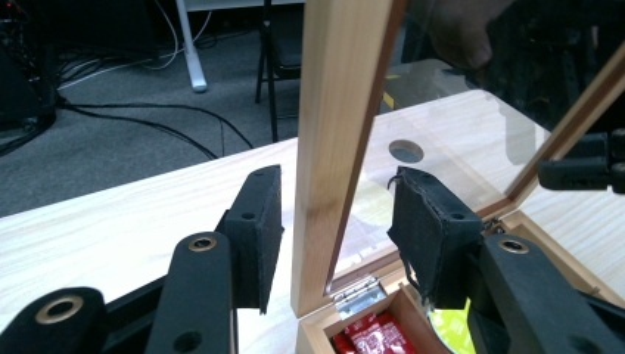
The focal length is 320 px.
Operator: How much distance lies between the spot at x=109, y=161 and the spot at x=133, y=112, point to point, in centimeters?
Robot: approx 31.1 centimeters
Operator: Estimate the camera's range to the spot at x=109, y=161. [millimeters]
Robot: Close to 1237 millimeters.
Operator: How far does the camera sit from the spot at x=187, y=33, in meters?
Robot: 1.694 meters from the camera.
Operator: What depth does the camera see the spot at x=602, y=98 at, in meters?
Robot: It's about 0.188 meters away.
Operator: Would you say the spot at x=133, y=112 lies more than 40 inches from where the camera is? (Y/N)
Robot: Y.
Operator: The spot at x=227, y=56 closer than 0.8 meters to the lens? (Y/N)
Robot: N.
